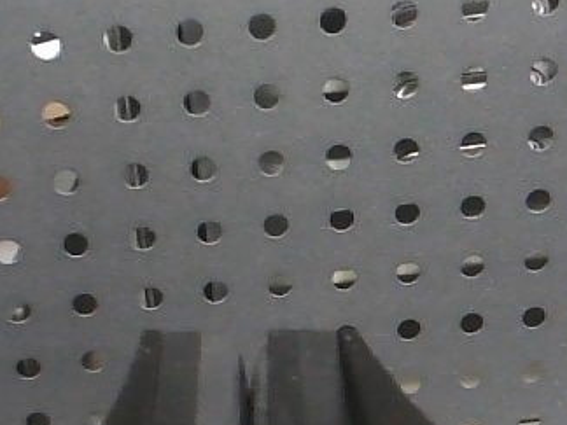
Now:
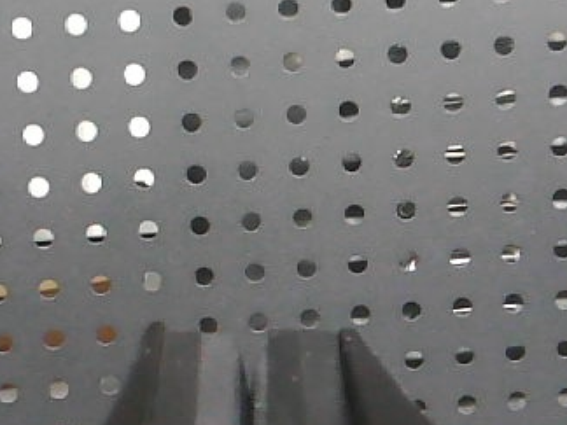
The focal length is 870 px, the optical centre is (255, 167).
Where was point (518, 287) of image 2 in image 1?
[547, 121]
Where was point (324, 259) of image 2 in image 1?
[291, 89]
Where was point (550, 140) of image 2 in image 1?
out of view
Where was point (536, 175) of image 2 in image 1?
out of view
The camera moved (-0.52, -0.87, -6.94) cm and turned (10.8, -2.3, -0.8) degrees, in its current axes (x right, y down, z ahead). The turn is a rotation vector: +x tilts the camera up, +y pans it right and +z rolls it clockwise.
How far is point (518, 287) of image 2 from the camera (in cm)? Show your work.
Same point in image 1: (547, 121)
Lens distortion: small
With the camera's turn undone = (547, 121) rotated by (-10.8, 2.3, 0.8) degrees = (589, 291)
Parallax in x = 589 - 518 = 71 px
Pixels from centre = 589 - 255 = 334 px
Depth = (focal length · move right - pixels from centre · move ahead) / parallax = (870 · (-0.52) - 334 · (-6.94)) / 71 = (-452.4 - (-2317.96)) / 71 = 1865.56 / 71 = 26.3 cm
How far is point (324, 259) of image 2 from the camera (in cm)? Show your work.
Same point in image 1: (291, 89)
Lens distortion: small
With the camera's turn undone = (291, 89) rotated by (-10.8, 2.3, 0.8) degrees = (326, 254)
Parallax in y = 254 - 259 = -5 px, too small to triangulate
Estimated depth ≈ 26.3 cm
